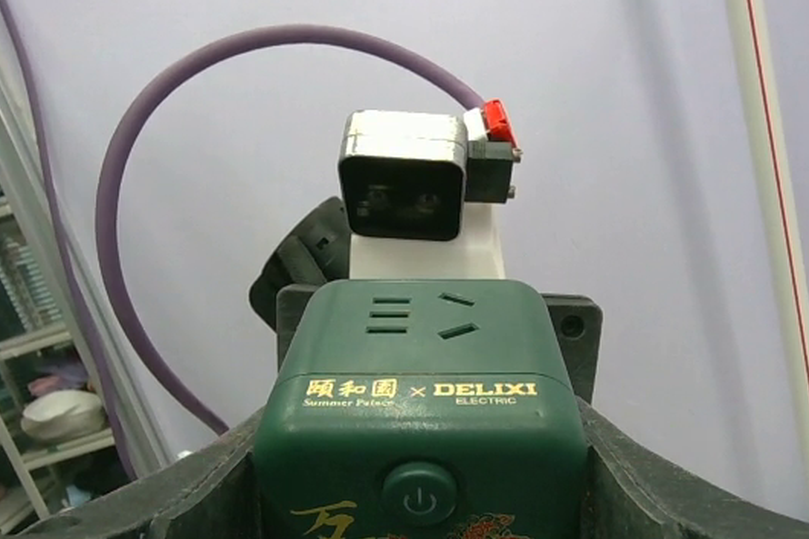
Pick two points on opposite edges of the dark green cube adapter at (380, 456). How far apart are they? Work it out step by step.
Actual span ~ 5.3 cm
Endpoints: (255, 456), (585, 456)
Apparent span = 585 - 255 = 330 px
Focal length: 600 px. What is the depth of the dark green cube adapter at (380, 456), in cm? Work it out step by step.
Depth = focal length * actual span / apparent span = 600 * 5.3 / 330 = 9.6 cm
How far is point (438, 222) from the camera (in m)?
0.21
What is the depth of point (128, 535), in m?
0.07
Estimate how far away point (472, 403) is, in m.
0.10
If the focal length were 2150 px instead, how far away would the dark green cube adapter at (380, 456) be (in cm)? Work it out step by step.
Depth = focal length * actual span / apparent span = 2150 * 5.3 / 330 = 34.5 cm
